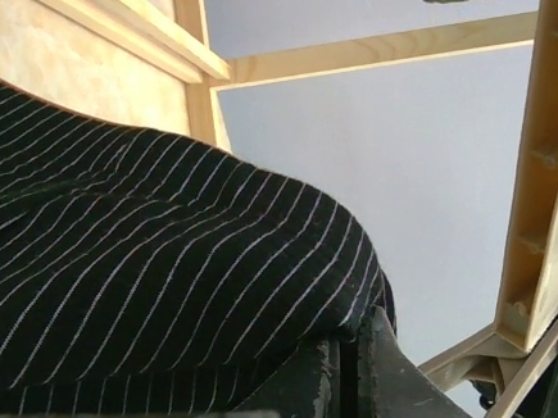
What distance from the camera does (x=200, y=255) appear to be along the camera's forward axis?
0.131m

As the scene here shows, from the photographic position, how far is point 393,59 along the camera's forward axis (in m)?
0.470

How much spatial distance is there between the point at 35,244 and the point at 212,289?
5.2 centimetres

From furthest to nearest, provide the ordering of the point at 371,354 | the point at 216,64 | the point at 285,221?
the point at 216,64 > the point at 285,221 > the point at 371,354

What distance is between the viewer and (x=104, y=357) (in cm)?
12.2

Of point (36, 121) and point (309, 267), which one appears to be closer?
point (309, 267)

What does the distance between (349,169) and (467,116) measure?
6.01 inches

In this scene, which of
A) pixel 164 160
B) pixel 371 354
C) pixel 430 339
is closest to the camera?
pixel 371 354

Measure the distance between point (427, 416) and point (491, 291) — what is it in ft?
2.238

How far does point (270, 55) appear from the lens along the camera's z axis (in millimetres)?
507

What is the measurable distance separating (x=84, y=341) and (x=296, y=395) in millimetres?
59

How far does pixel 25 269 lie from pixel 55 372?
3.0cm

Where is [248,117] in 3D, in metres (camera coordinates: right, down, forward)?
(-0.034, -0.108, 0.676)

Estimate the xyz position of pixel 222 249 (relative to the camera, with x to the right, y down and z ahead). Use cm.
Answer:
(-1.3, 1.0, 13.1)

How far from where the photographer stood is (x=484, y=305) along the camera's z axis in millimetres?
708

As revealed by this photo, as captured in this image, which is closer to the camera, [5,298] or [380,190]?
[5,298]

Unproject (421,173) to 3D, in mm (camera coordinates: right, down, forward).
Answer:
(173, -43, 661)

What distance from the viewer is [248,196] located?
6.28 inches

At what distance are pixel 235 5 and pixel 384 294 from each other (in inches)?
21.73

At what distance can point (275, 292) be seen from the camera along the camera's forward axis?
0.123 metres

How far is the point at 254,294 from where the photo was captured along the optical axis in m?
0.124

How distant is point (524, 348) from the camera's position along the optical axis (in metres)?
0.153

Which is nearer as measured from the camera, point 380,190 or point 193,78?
point 193,78
